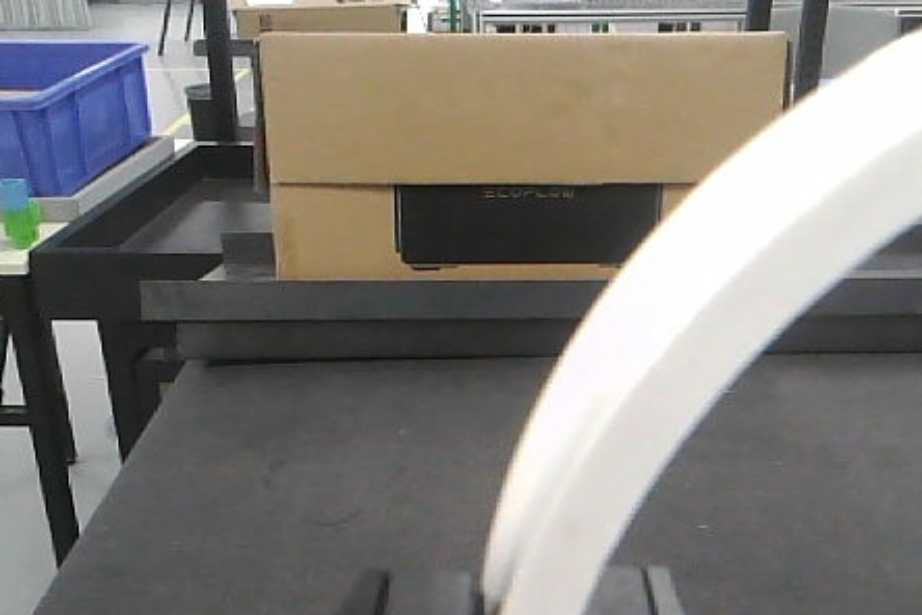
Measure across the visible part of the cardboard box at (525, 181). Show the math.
Physical size ~ 20.6 cm
Opposite edges: (525, 36), (525, 277)
Size in the image = 277 - 36 = 241 px
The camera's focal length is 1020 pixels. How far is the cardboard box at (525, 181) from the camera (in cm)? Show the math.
Depth = focal length * physical size / size in the image = 1020 * 20.6 / 241 = 87.2 cm
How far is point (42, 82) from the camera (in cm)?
160.9
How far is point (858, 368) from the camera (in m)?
0.937
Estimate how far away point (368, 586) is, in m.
0.099
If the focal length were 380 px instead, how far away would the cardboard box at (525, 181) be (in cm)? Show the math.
Depth = focal length * physical size / size in the image = 380 * 20.6 / 241 = 32.5 cm
